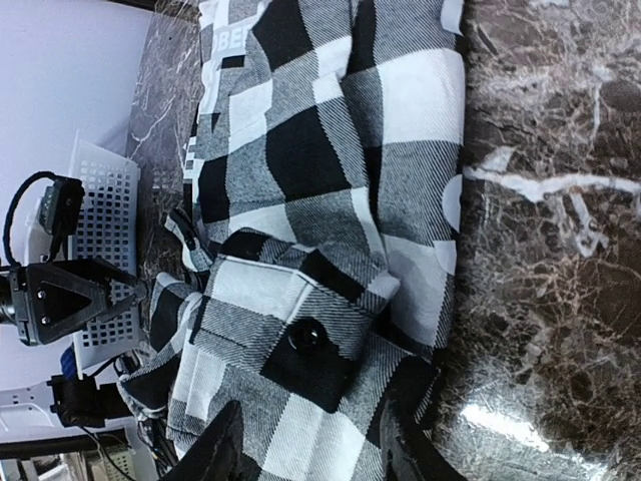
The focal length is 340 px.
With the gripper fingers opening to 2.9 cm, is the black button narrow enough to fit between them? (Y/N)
Y
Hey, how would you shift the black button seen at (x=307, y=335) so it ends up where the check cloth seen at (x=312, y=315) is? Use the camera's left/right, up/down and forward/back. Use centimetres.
0.2 cm to the right, then 0.7 cm up, then 0.0 cm forward
